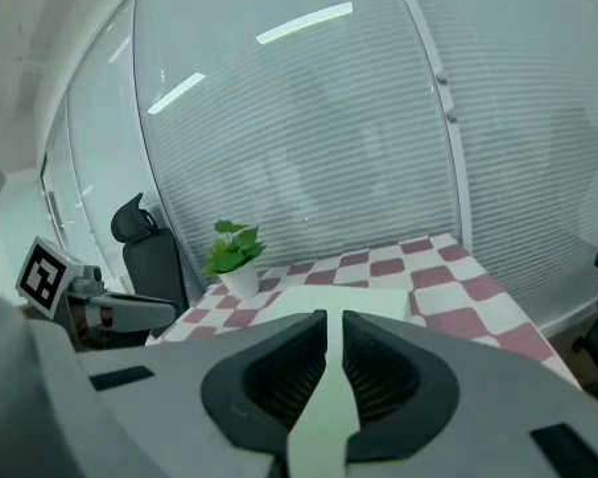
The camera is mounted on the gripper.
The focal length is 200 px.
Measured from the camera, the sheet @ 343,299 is 0.332 m away.
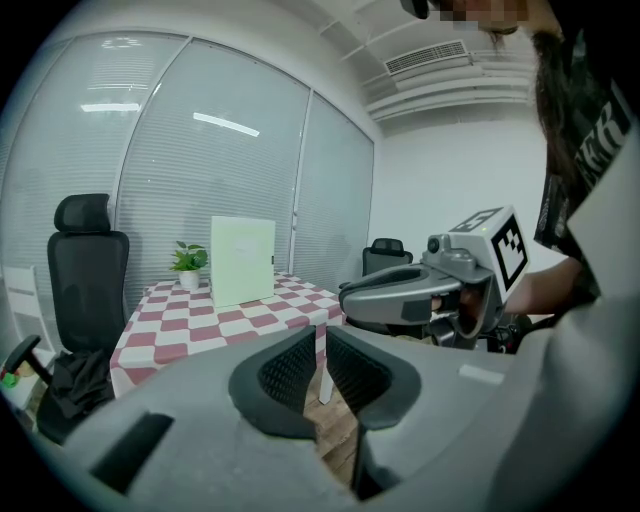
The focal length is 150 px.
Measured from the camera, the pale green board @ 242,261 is 0.524 m away.
